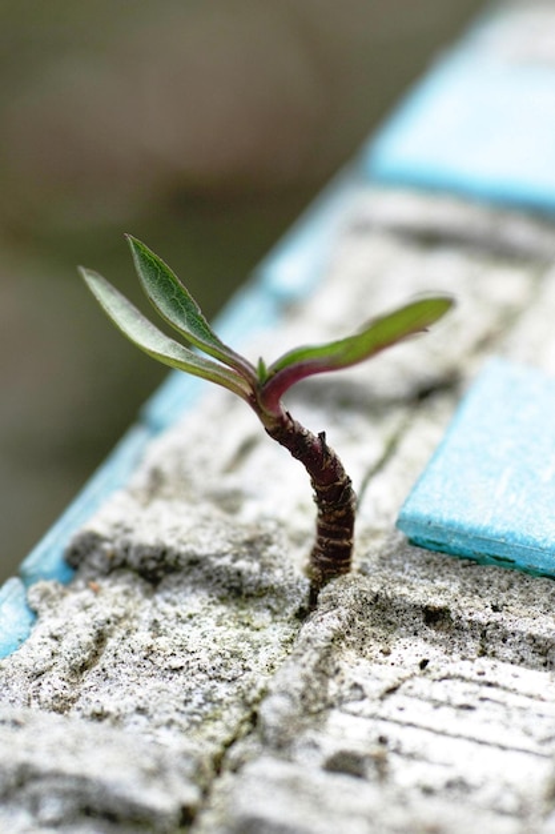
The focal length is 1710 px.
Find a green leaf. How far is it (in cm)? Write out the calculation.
Location: (354, 344)
Edges: (264, 387), (453, 301)
Span in the image = sqrt((453 - 264)^2 + (387 - 301)^2) = 208 px
Actual span ≈ 3.2 cm
Distance from the camera = focal length * actual span / span in the image = 1710 * 3.2 / 208 = 26.3 cm
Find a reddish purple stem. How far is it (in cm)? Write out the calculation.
Location: (324, 497)
Edges: (288, 412), (341, 573)
Span in the image = sqrt((341 - 288)^2 + (573 - 412)^2) = 169 px
Actual span ≈ 2.9 cm
Distance from the camera = focal length * actual span / span in the image = 1710 * 2.9 / 169 = 29.3 cm
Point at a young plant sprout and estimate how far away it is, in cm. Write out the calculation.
Location: (265, 383)
Edges: (129, 244), (356, 497)
Span in the image = sqrt((356 - 129)^2 + (497 - 244)^2) = 340 px
Actual span ≈ 5.4 cm
Distance from the camera = focal length * actual span / span in the image = 1710 * 5.4 / 340 = 27.2 cm
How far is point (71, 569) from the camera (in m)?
0.314
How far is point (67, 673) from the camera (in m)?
0.283
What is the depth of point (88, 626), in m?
0.294
